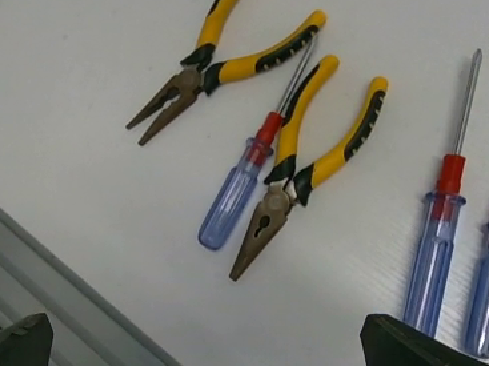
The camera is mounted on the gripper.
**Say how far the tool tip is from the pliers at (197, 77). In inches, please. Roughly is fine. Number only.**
11

